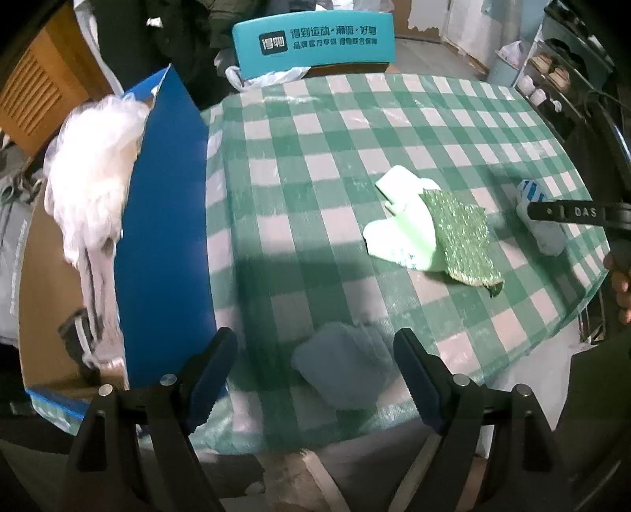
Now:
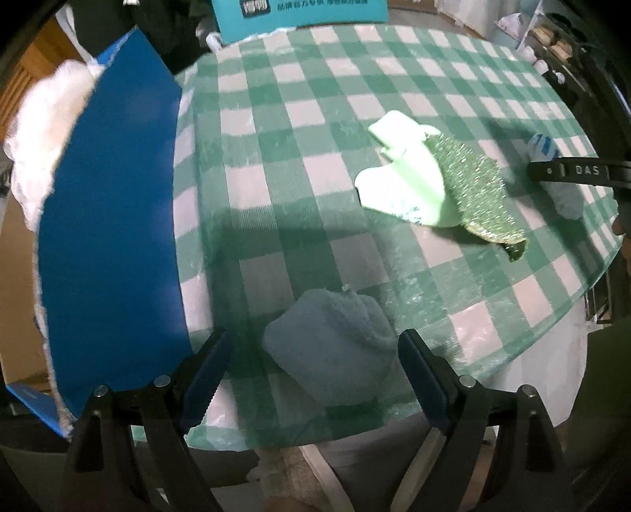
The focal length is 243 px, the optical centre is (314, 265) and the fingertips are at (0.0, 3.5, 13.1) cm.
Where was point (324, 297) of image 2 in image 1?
[339, 328]
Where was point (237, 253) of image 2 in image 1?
[268, 291]
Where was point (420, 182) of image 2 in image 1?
[416, 235]
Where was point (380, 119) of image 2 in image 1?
[386, 174]
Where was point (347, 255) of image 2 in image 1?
[356, 294]
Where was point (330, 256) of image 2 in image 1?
[342, 295]
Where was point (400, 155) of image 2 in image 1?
[402, 210]
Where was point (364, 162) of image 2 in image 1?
[371, 215]
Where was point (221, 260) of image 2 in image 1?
[254, 296]
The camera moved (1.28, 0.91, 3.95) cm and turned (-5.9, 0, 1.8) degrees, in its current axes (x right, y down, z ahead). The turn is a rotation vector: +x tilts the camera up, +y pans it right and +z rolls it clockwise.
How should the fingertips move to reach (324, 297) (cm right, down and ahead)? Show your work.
In image 1: (339, 328)
Lens distortion: small
Without the rotation = (339, 328) rotated by (5.9, 0, -1.8) degrees = (340, 301)
Disparity in x = 340 - 324 = 16 px
Pixels from centre = 340 - 314 = 26 px
Depth = (focal length * move right - pixels from centre * move ahead) / disparity = (243 * 1.28 - 26 * 3.95) / 16 = (311.04 - 102.7) / 16 = 208.34 / 16 = 13.0 cm
Right of the camera = (x - centre x) * depth / focal length = (324 - 314) * 13.0 / 243 = 0.5 cm
Down from the camera = (y - centre y) * depth / focal length = (297 - 265) * 13.0 / 243 = 1.7 cm
From the fingertips = (right, down, depth) - fingertips = (0.5, 1.7, 13.0) - (0.0, 3.5, 13.1) = (0.5, -1.8, -0.1) cm
Would the fingertips close on that exact spot? maybe
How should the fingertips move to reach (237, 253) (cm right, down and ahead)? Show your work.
In image 1: (268, 291)
Lens distortion: small
Without the rotation = (268, 291) rotated by (5.9, 0, -1.8) degrees = (269, 267)
Disparity in x = 269 - 237 = 32 px
Pixels from centre = 269 - 314 = -45 px
Depth = (focal length * move right - pixels from centre * move ahead) / disparity = (243 * 1.28 - (-45) * 3.95) / 32 = (311.04 - (-177.75)) / 32 = 488.79 / 32 = 15.3 cm
Right of the camera ~ -5.0 cm
Down from the camera ~ -0.8 cm
From the fingertips = (right, down, depth) - fingertips = (-5.0, -0.8, 15.3) - (0.0, 3.5, 13.1) = (-5.0, -4.3, 2.2) cm
Would the fingertips close on that exact spot? no
